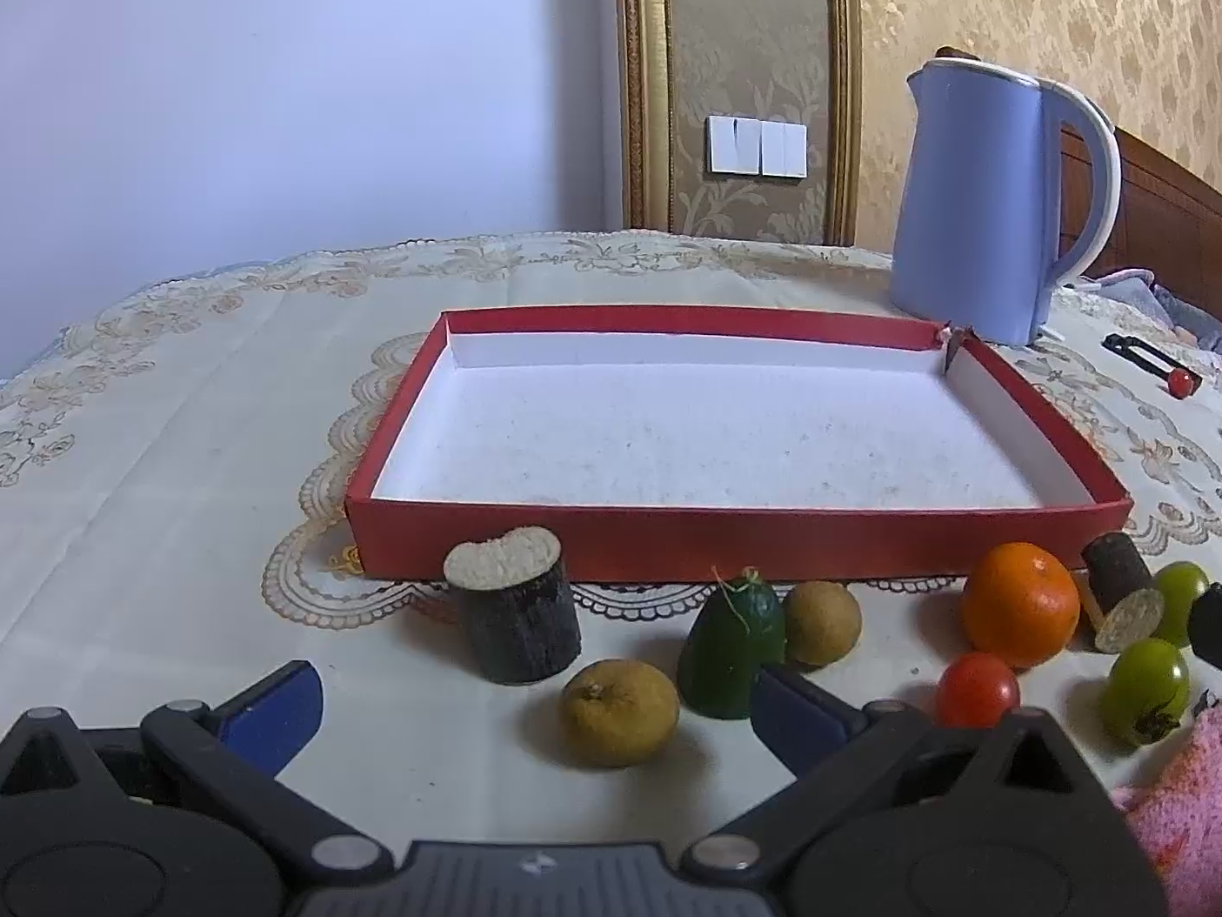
the green fruit at pixel (731, 652) observed depth (centimeters): 16
the red tomato at pixel (979, 688) distance from viewpoint (centimeters): 14
width across the yellow-brown fruit at pixel (621, 712) (centimeters): 3
distance from the red tomato at pixel (979, 688) to the red tray at pixel (730, 540) (centimeters): 9
